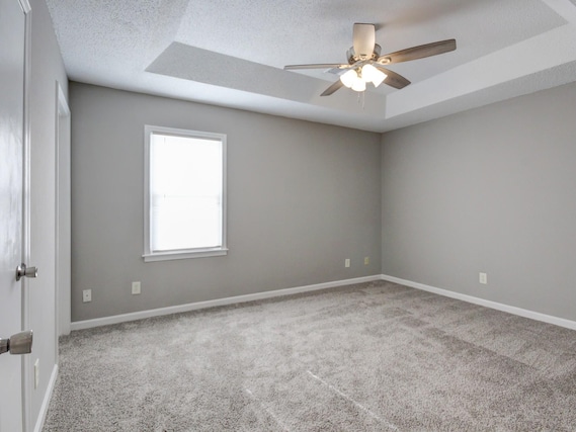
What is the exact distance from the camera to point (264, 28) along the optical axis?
2.81 m

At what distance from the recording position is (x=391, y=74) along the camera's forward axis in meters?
2.77

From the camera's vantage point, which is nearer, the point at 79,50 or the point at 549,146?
the point at 79,50

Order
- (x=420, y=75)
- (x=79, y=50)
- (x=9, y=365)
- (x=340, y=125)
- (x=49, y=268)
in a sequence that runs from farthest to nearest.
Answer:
(x=340, y=125) > (x=420, y=75) > (x=79, y=50) > (x=49, y=268) > (x=9, y=365)

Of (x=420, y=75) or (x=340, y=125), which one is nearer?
(x=420, y=75)

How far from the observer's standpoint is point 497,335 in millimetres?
3153

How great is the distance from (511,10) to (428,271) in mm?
3196

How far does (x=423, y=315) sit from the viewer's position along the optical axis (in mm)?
3727

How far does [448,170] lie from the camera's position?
176 inches

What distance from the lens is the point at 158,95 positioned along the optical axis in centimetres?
369

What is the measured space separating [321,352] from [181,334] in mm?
1310

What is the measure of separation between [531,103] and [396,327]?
9.05ft

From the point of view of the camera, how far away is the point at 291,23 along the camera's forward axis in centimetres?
273

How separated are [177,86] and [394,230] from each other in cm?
365

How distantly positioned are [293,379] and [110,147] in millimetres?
2792

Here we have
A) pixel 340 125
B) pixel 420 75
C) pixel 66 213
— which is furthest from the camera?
pixel 340 125

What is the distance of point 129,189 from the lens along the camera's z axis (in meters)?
3.55

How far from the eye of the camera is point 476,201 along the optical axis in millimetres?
4175

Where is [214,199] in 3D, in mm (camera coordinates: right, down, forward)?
(-865, -190, 4033)

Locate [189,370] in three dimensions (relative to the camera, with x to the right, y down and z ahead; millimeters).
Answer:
(-712, 1124, 2498)

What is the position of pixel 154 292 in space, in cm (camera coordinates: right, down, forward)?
(-143, 82, 369)

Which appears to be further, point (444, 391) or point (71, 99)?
point (71, 99)

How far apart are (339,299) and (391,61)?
282 centimetres
